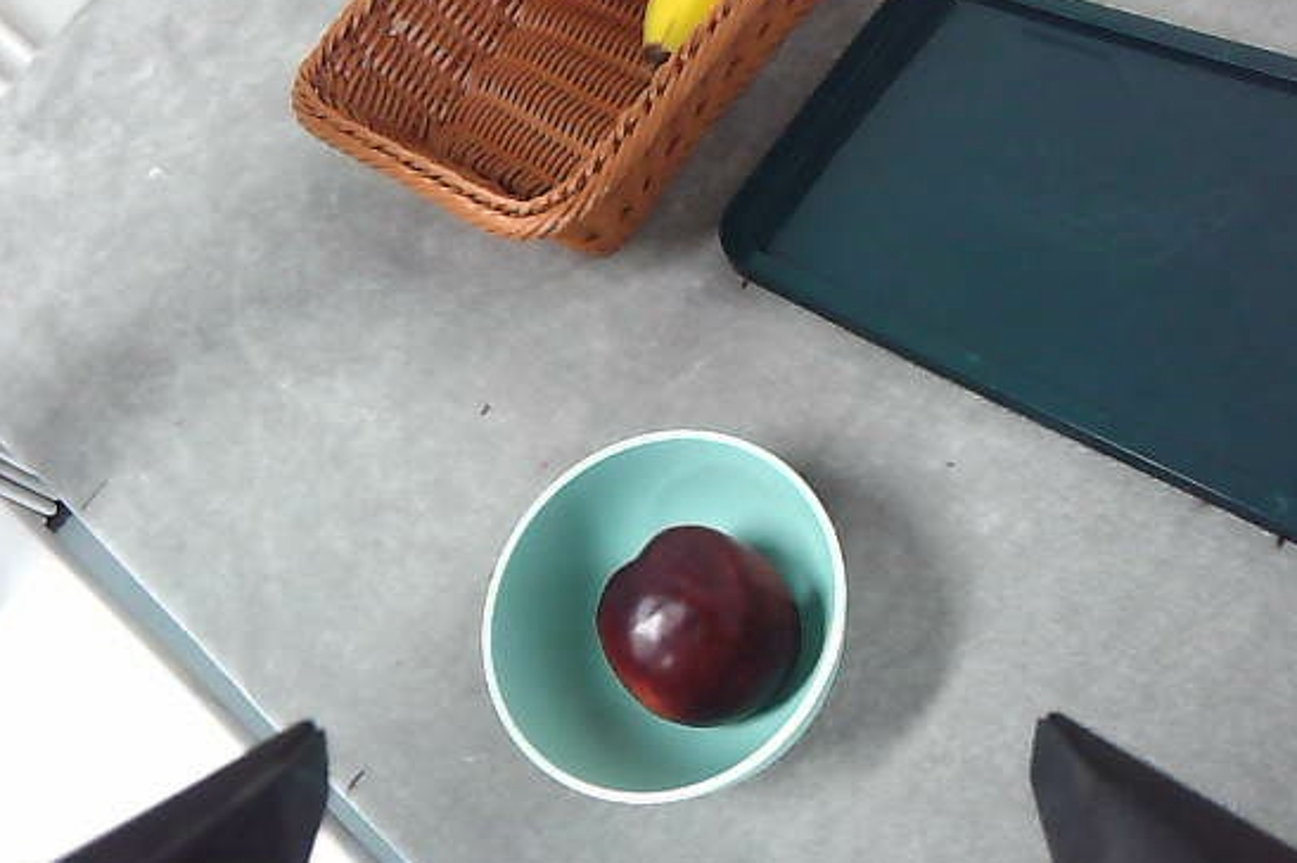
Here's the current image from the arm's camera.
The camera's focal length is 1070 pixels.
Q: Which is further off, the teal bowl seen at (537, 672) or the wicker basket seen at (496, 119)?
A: The wicker basket
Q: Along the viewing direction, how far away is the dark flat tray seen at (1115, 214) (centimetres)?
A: Roughly 39 centimetres
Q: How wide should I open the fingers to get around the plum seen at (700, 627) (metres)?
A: Roughly 0.06 metres
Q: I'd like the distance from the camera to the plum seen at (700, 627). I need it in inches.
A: Roughly 13 inches
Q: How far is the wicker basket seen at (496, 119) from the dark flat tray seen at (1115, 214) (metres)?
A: Roughly 0.29 metres
